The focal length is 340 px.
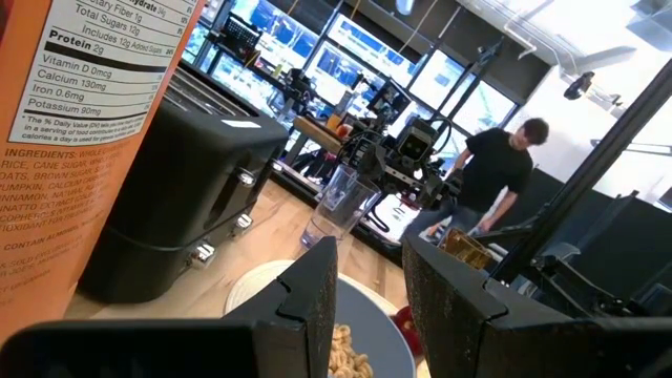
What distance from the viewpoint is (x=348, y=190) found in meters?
0.546

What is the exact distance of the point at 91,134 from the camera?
0.110m

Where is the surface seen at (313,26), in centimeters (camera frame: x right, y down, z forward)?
(-32.9, -212.3, 434.2)

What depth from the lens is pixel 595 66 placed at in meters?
4.021

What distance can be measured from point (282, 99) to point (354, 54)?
110.0 cm

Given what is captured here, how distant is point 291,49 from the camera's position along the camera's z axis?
14.338 feet

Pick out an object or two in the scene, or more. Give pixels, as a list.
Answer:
- dark shirt (496, 173)

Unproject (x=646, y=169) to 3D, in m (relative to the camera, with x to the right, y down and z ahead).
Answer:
(3.487, -0.261, 3.822)

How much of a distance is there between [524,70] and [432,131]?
4938 millimetres

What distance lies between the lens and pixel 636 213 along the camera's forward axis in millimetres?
2928

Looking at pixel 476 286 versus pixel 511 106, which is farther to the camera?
pixel 511 106

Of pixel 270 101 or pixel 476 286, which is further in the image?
pixel 270 101

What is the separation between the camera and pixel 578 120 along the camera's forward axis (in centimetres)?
462.2

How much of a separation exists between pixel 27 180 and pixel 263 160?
0.271 m

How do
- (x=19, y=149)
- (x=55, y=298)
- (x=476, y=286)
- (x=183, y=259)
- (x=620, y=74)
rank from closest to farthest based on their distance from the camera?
(x=476, y=286) < (x=19, y=149) < (x=55, y=298) < (x=183, y=259) < (x=620, y=74)

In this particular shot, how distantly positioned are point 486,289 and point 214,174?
24.0 centimetres

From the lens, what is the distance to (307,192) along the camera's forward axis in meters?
0.794

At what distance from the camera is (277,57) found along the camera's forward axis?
14.360 ft
